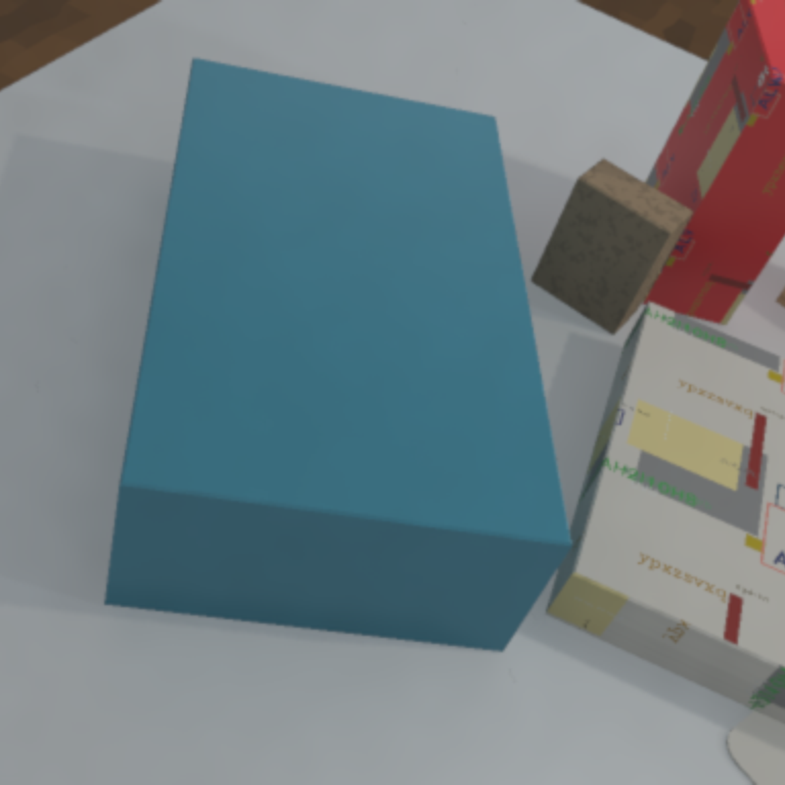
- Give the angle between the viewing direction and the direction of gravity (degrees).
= 46
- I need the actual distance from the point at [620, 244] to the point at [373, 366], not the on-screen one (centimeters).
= 15.6
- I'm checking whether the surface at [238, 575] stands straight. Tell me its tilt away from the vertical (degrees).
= 0
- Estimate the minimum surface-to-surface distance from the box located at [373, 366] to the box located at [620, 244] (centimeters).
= 3.2
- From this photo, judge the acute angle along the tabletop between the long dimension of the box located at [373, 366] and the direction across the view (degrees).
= 88
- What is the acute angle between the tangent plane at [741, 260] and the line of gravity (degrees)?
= 0
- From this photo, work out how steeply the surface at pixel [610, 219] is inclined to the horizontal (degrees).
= 90
